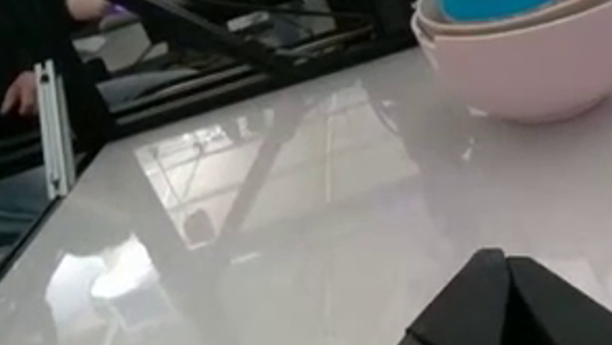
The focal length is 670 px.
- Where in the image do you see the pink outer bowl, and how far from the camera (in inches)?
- 538,61, 16 inches
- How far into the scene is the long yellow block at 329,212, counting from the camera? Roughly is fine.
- There isn't a long yellow block in this view.
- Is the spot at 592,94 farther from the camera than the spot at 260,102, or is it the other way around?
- The spot at 260,102
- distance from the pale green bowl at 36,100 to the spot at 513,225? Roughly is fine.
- I don't see the pale green bowl anywhere in the frame.
